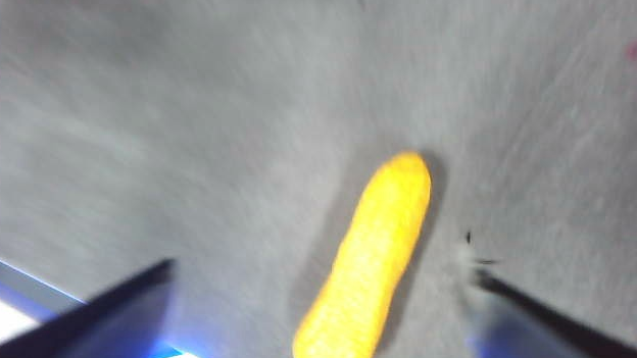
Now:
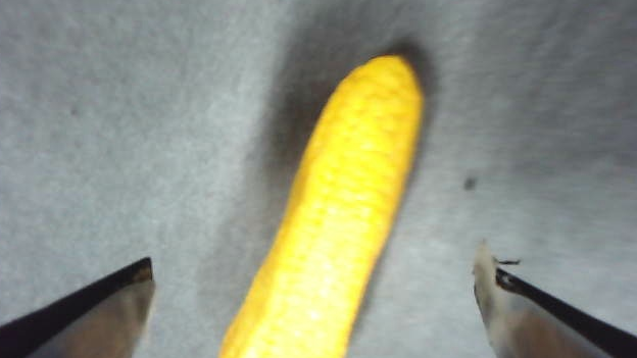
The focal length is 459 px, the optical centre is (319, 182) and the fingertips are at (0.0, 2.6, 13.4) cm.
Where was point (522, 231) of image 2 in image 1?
[505, 269]
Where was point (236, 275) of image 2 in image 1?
[312, 294]
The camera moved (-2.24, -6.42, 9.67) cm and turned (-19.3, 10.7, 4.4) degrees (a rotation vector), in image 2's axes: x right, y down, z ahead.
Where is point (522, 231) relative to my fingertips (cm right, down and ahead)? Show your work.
Match in image 1: (505, 269)
Lens distortion: small
Without the rotation = (505, 269) rotated by (19.3, -10.7, -4.4) degrees = (410, 102)
Disparity in y = 102 - 231 = -129 px
Pixels from centre = 102 - 182 = -80 px
Depth = (focal length * move down - pixels from centre * move ahead) / disparity = (459 * (-6.42) - (-80) * 9.67) / (-129) = (-2946.78 - (-773.6)) / (-129) = -2173.18 / (-129) = 16.8 cm
Right of the camera = (x - centre x) * depth / focal length = (522 - 319) * 16.8 / 459 = 7.4 cm
Down from the camera = (y - centre y) * depth / focal length = (231 - 182) * 16.8 / 459 = 1.8 cm
From the fingertips = (right, down, depth) - fingertips = (7.4, 1.8, 16.8) - (0.0, 2.6, 13.4) = (7.4, -0.8, 3.4) cm
Between the fingers? no
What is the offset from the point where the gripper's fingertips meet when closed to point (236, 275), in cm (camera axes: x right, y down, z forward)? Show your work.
Match in image 1: (312, 294)
Lens distortion: small
Without the rotation = (312, 294) rotated by (19.3, -10.7, -4.4) degrees = (228, 141)
Disparity in y = 141 - 275 = -134 px
Pixels from centre = 141 - 182 = -41 px
Depth = (focal length * move down - pixels from centre * move ahead) / disparity = (459 * (-6.42) - (-41) * 9.67) / (-134) = (-2946.78 - (-396.47)) / (-134) = -2550.31 / (-134) = 19.0 cm
Right of the camera = (x - centre x) * depth / focal length = (236 - 319) * 19.0 / 459 = -3.4 cm
Down from the camera = (y - centre y) * depth / focal length = (275 - 182) * 19.0 / 459 = 3.8 cm
From the fingertips = (right, down, depth) - fingertips = (-3.4, 3.8, 19.0) - (0.0, 2.6, 13.4) = (-3.4, 1.2, 5.6) cm
Between the fingers? no
